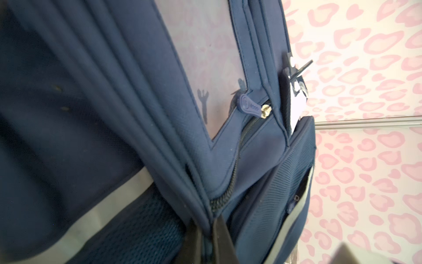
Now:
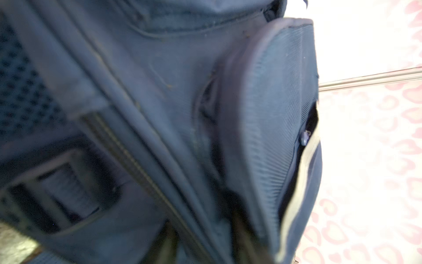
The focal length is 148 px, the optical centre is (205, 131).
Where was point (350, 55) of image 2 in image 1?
[333, 104]
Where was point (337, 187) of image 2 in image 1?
[329, 220]
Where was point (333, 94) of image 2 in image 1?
[321, 133]
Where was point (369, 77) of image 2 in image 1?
[350, 121]
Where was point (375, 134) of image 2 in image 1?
[358, 171]
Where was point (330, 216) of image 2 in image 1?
[324, 249]
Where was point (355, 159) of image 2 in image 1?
[343, 193]
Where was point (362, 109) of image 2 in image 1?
[346, 149]
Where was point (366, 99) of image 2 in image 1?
[348, 140]
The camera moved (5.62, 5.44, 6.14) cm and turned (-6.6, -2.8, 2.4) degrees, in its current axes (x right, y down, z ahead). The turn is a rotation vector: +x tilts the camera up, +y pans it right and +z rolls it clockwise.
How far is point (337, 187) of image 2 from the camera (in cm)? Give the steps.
In image 1: (329, 220)
Lens distortion: small, but non-square pixels can throw off triangulation
Depth ≈ 59.3 cm
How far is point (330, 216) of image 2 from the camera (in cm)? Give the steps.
In image 1: (324, 249)
Lens distortion: small, but non-square pixels can throw off triangulation
Depth ≈ 58.1 cm
